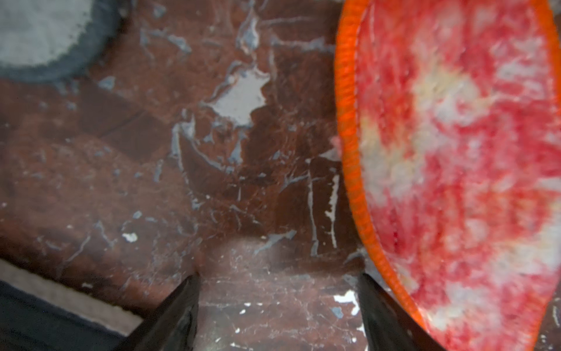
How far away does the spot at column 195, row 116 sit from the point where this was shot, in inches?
2.8 inches.
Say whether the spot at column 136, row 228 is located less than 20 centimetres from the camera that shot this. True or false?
True.
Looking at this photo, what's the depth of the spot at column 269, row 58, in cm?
6.5 centimetres.
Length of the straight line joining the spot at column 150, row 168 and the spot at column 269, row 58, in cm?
6.0 centimetres.
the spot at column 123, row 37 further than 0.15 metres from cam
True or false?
False.
